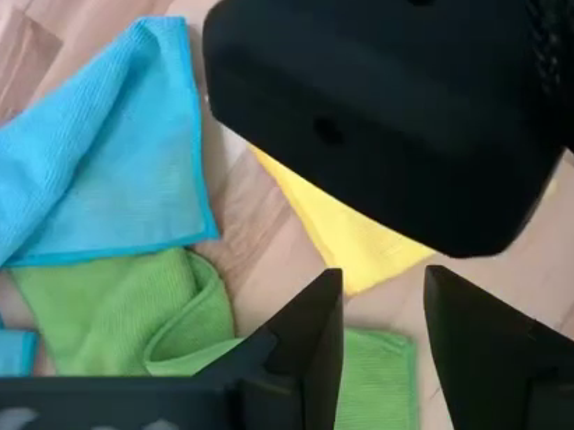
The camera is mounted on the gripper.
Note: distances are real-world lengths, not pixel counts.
Question: I'd like to know the distance between point (354,172) and point (394,34).
Answer: Going straight from point (354,172) to point (394,34) covers 0.021 m.

Question: What's the range from the camera to point (30,52)?
Answer: Point (30,52) sits 0.299 m from the camera.

Question: What's nearer the camera in this picture, point (185,171) or point (510,426)?
Answer: From the camera's viewpoint, the closer of point (185,171) and point (510,426) is point (510,426).

Question: Report the point-to-point distance between point (78,257) and point (510,426).
Answer: The distance of point (78,257) from point (510,426) is about 0.269 m.

Question: Along the viewing direction, how far away is point (78,257)?
Answer: In this image, the depth of point (78,257) is roughly 0.281 m.

